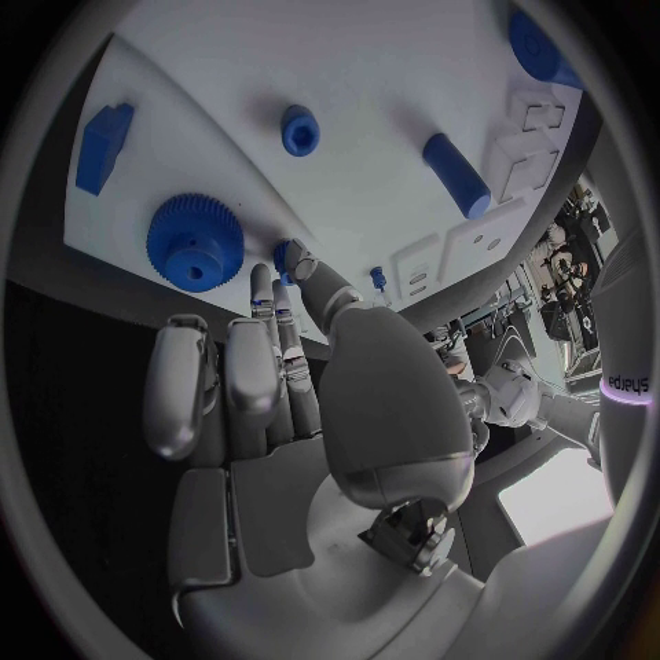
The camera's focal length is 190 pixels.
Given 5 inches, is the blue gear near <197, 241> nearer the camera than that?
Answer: Yes.
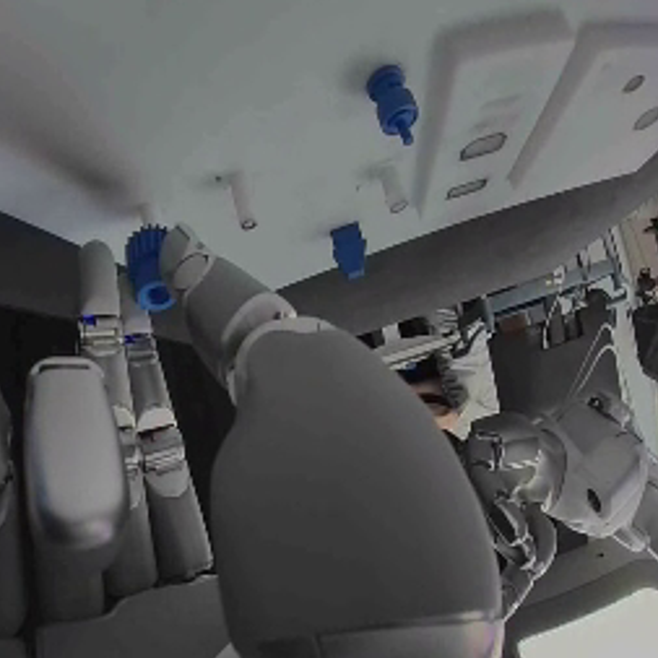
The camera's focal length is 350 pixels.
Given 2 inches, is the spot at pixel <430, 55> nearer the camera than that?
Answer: No.
